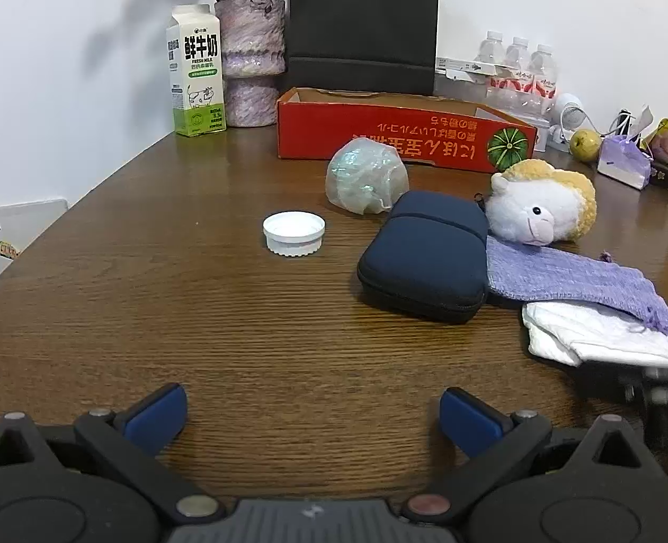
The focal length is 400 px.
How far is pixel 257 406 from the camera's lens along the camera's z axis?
0.156 m

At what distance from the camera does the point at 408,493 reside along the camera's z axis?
0.123 metres

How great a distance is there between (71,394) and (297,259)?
6.41 inches

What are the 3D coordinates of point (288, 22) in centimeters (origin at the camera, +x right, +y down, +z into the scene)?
(-7.6, -45.6, 61.6)

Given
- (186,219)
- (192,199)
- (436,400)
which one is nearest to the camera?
(436,400)

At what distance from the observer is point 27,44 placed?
60.1cm

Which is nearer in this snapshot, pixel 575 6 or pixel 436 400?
pixel 436 400

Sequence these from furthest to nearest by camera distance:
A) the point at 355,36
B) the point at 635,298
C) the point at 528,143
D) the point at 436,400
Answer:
1. the point at 355,36
2. the point at 528,143
3. the point at 635,298
4. the point at 436,400

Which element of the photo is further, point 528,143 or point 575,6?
point 575,6

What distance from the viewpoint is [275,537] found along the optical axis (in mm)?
49

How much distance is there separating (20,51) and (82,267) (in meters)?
0.848

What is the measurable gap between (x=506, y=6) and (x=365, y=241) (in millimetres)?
748

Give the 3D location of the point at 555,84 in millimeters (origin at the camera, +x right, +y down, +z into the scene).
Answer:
(512, -435, 733)

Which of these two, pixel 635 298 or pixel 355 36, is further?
pixel 355 36

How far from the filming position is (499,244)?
0.281 meters

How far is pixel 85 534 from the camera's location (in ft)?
0.136

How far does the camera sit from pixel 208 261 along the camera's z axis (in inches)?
10.06

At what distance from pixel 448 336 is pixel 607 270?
0.157m

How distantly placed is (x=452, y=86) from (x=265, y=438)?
0.703 metres

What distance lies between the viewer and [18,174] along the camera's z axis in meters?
0.764

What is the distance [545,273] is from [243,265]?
0.205 metres

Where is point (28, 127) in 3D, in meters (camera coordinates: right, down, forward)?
(-0.738, -0.369, 0.707)

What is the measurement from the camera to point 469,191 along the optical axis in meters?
0.410
